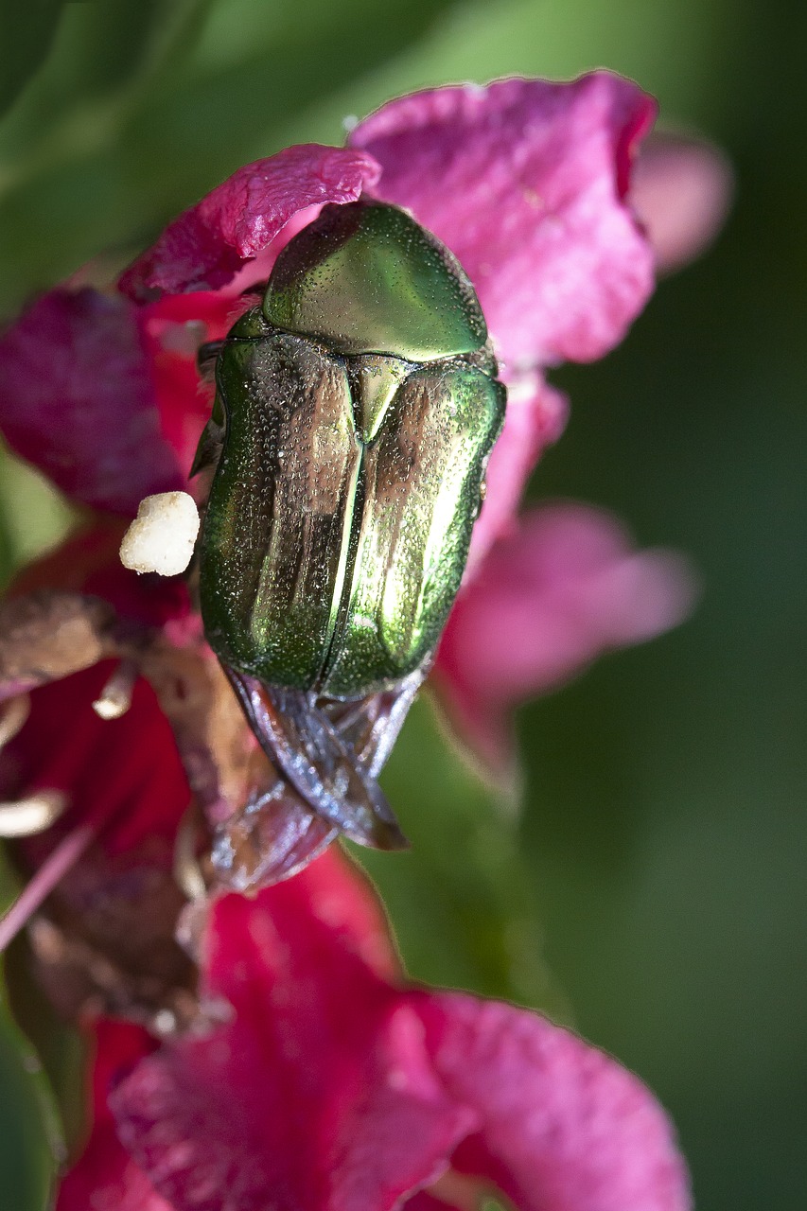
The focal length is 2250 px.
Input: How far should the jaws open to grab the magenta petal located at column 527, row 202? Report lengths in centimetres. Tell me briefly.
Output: The magenta petal located at column 527, row 202: about 1.0 centimetres.
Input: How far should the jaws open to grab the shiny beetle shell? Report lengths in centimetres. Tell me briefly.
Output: The shiny beetle shell: about 0.8 centimetres.
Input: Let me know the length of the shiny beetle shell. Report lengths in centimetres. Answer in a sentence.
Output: I make the shiny beetle shell about 1.5 centimetres.
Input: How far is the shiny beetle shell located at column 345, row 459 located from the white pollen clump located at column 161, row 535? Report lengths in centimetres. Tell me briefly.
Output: Just about 0.6 centimetres.
